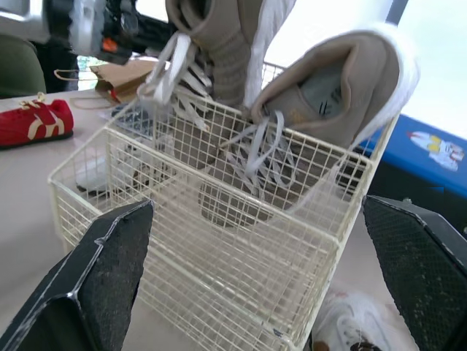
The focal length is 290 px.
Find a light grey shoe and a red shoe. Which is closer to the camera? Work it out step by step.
Light grey shoe: at (234, 32), depth ~ 23.8 cm
Red shoe: at (38, 122), depth ~ 47.6 cm
Comparison: 23.8 < 47.6
Closer: light grey shoe
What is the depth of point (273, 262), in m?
0.361
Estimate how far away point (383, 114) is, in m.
0.221
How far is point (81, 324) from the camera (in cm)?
5.8
